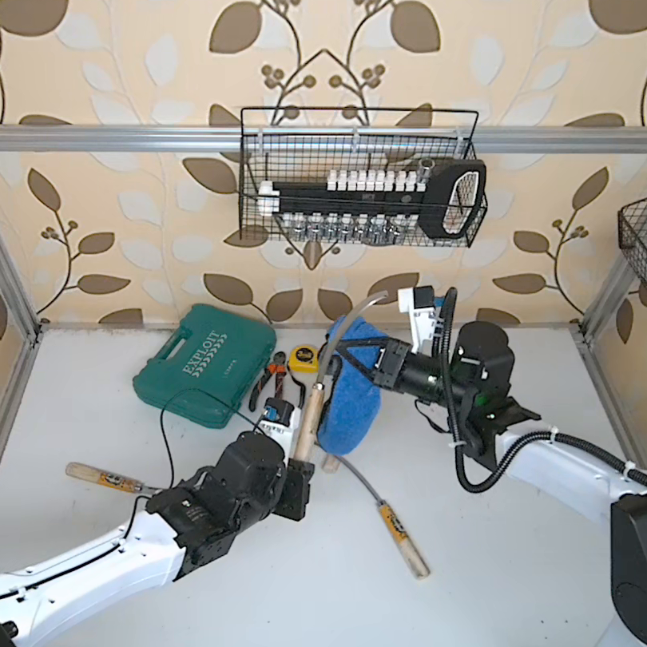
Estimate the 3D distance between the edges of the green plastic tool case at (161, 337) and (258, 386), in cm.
22.4
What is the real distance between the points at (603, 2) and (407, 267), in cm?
48.9
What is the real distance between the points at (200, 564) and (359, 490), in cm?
44.8
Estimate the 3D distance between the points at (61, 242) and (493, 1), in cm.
80.8
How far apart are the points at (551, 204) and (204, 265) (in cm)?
64.2
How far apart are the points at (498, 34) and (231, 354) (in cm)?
65.9
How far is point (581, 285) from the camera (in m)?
1.184
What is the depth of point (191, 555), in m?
0.580
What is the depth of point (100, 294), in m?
1.204
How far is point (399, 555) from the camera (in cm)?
92.0
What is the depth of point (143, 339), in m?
1.222
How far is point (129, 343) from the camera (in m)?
1.220
